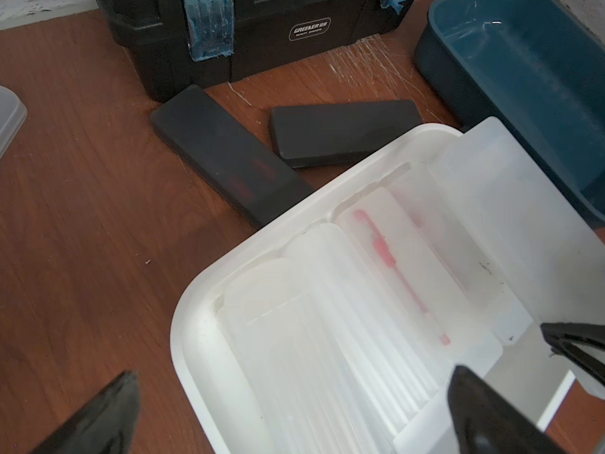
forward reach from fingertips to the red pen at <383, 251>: 22.2 cm
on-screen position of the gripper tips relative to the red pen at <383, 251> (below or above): below
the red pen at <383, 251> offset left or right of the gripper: right by 9.5 cm
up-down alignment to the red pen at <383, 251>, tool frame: down by 11.5 cm
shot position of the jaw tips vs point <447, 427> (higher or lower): higher
